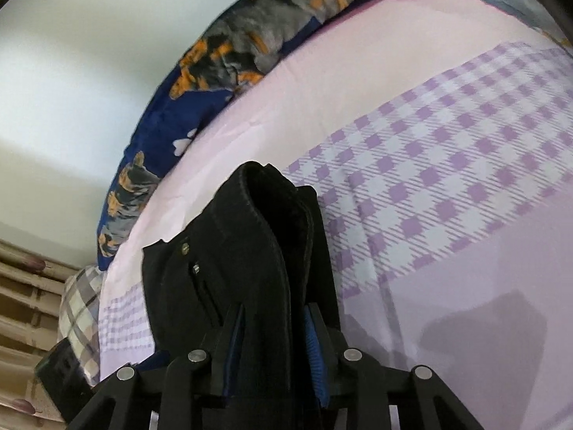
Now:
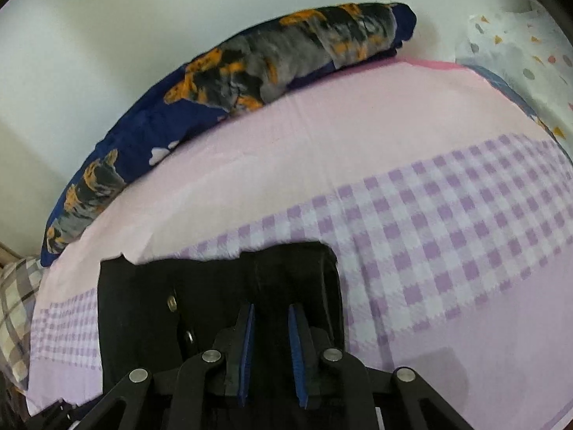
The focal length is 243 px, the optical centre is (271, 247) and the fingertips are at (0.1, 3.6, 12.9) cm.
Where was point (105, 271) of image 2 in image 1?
[147, 257]
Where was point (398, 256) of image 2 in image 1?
[393, 189]
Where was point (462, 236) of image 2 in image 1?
[464, 156]
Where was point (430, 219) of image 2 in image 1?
[426, 145]
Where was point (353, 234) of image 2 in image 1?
[347, 175]
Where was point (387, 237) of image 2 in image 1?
[381, 171]
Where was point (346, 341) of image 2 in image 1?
[346, 283]
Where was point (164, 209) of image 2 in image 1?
[191, 191]
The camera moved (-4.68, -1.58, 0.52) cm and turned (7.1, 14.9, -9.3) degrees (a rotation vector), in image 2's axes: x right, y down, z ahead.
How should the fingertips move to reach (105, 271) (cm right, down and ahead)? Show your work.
Match in image 1: (147, 257)
Lens distortion: too large to triangulate
Depth ≈ 22.4 cm
Right of the camera ≈ -18.5 cm
Down from the camera ≈ 2.6 cm
Offset = (right, down, depth) − fingertips = (-18.5, 2.6, 22.4) − (0.1, 3.6, 12.9) = (-18.6, -1.0, 9.5) cm
Between the fingers? no
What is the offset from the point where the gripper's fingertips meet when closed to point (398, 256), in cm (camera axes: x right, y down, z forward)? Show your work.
Match in image 1: (393, 189)
Lens distortion: significant, but it mostly cancels in the depth
Without the rotation = (393, 189) rotated by (-7.1, -14.9, 9.3) degrees = (325, 237)
Parallax in x = 325 − 398 = -73 px
Pixels from centre = 325 − 271 = 54 px
Depth = (focal length × move right − pixels from centre × move ahead) / parallax = (243 × (-4.68) − 54 × 0.52) / (-73) = (-1137.24 − 28.08) / (-73) = -1165.32 / (-73) = 16.0 cm
Right of the camera ≈ 9.3 cm
Down from the camera ≈ 0.6 cm
Offset = (right, down, depth) − fingertips = (9.3, 0.6, 16.0) − (0.1, 3.6, 12.9) = (9.2, -3.0, 3.1) cm
Between the fingers? no
